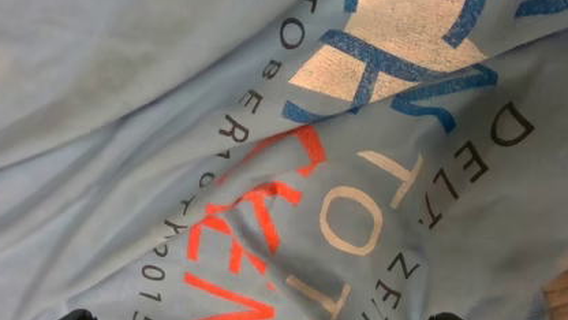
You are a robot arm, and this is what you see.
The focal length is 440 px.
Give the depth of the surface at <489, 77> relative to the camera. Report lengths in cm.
16.3 cm
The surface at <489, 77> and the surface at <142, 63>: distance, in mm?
165 mm
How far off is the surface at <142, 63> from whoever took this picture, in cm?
23.1 cm
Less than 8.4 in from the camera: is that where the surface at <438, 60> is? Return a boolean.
True
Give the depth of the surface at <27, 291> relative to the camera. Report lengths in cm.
29.9 cm
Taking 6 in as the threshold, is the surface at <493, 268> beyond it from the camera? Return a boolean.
True
